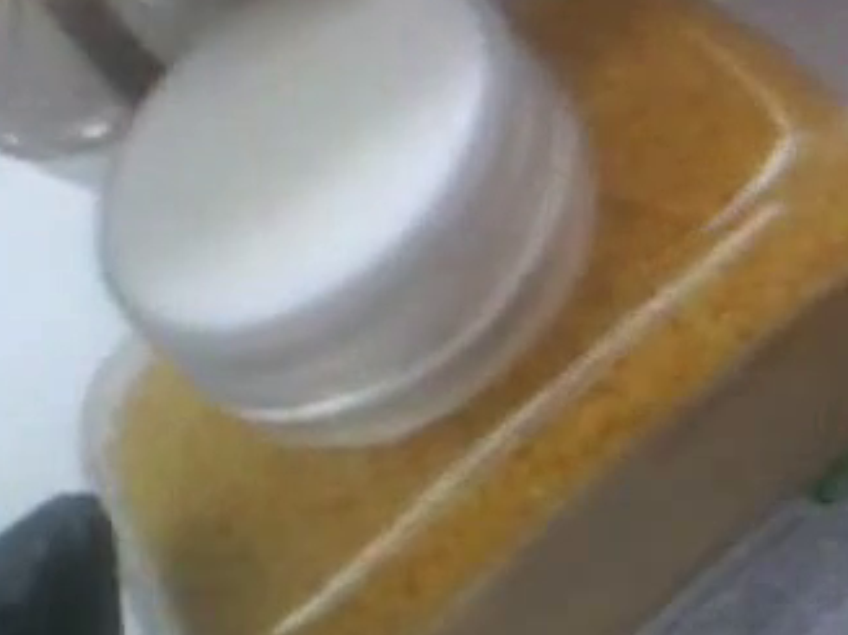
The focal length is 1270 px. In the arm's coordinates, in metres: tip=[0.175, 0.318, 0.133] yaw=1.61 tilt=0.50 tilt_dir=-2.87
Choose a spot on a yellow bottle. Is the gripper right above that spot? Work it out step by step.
Yellow bottle: at (532, 428)
Where the gripper would land: (497, 596)
Gap right in the picture ≈ 0.005 m
Gap up in the picture ≈ 0.016 m
Picture right, in the arm's axes = (cos(yaw), sin(yaw)) = (cos(1.61), sin(1.61)) = (-0.039, 0.999)
Picture up, in the arm's axes = (-sin(yaw), cos(yaw)) = (-0.999, -0.039)
Move = gap right * picture right + gap up * picture up = 0.005 * (-0.039, 0.999) + 0.016 * (-0.999, -0.039) = (-0.016, 0.004) m
New position = tip + move = (0.175, 0.318) + (-0.016, 0.004) = (0.159, 0.322) m
Length of the move = sqrt((-0.016)^2 + 0.004^2) = 0.016 m
Lined up (within 0.02 m)? 0.016 < 0.02, so yes
